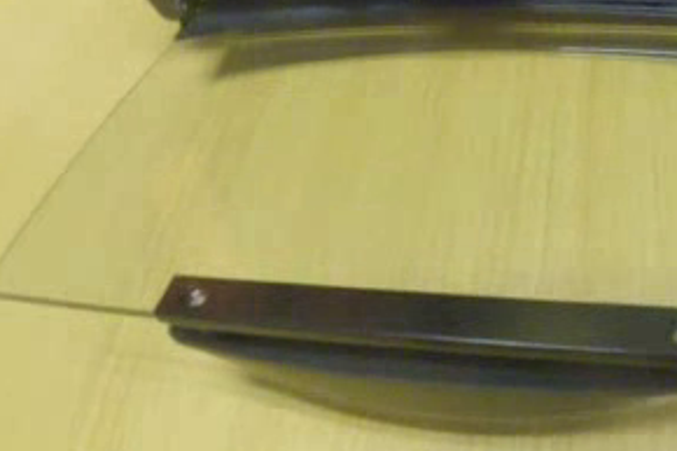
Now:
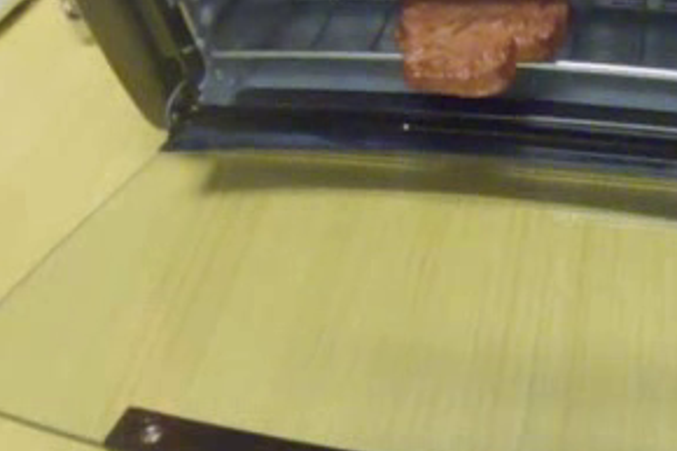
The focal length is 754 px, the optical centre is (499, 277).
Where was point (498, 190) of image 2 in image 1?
[503, 45]
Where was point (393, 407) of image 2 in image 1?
[413, 242]
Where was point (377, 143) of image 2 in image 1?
[383, 8]
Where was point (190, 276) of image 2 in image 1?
[209, 149]
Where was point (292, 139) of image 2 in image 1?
[301, 13]
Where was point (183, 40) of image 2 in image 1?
out of view
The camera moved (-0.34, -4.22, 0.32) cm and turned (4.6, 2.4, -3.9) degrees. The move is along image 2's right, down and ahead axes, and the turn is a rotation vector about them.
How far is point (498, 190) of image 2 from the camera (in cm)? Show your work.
In image 1: (503, 45)
Lens distortion: too large to triangulate
Estimated depth ≈ 28.8 cm
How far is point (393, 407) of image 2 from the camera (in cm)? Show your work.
In image 1: (413, 242)
Lens distortion: too large to triangulate
Estimated depth ≈ 23.0 cm
